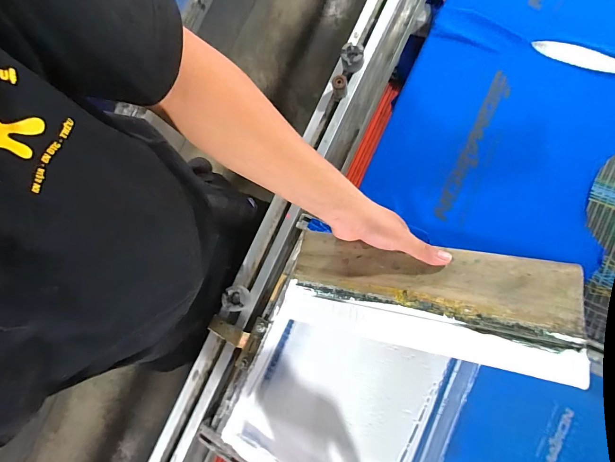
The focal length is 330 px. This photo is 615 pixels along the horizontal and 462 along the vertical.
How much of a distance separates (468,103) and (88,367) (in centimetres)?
64.6

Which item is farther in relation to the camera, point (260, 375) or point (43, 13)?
point (260, 375)

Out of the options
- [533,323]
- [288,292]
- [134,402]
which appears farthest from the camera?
[134,402]

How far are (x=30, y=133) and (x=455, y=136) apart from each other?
22.21 inches

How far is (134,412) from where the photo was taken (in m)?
1.427

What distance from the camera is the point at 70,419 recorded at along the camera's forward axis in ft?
4.546

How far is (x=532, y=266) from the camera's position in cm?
37.6

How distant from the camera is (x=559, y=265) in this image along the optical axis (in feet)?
1.213

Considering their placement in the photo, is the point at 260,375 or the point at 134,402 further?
the point at 134,402

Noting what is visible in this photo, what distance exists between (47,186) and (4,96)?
0.184 ft

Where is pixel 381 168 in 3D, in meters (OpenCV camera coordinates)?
(0.128, -0.109, 0.573)

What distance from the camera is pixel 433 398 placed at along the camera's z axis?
18.73 inches

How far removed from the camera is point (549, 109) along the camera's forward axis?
1.769 ft

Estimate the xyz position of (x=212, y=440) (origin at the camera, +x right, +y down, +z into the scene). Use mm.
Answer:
(-153, 337, 532)

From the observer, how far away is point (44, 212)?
0.211 metres

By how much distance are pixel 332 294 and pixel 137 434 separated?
4.586 ft

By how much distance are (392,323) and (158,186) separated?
11.85 inches

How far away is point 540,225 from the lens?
0.506 metres

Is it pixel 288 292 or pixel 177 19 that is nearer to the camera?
pixel 177 19

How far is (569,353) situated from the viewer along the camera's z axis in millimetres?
337

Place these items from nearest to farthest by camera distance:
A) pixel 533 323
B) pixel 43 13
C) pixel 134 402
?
pixel 43 13
pixel 533 323
pixel 134 402

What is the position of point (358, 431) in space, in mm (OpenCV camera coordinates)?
(76, 299, 492)

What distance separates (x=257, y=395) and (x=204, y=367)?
0.102 m
